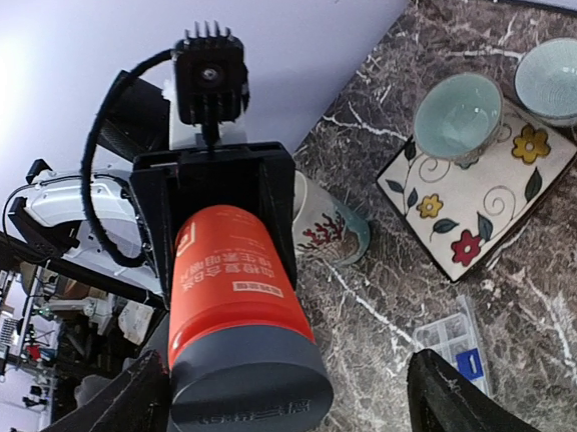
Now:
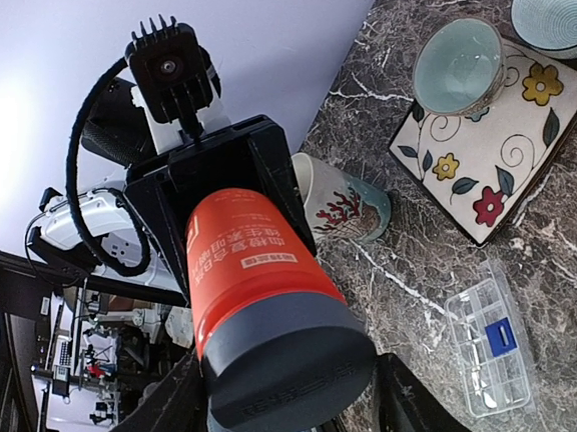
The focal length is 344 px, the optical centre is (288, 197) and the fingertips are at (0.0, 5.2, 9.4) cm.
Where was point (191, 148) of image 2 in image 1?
[204, 154]
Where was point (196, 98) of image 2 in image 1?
[226, 111]
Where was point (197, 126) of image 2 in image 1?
[216, 135]
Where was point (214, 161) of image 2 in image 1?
[222, 173]
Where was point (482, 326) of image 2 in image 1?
[449, 356]
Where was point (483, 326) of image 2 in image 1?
[451, 355]
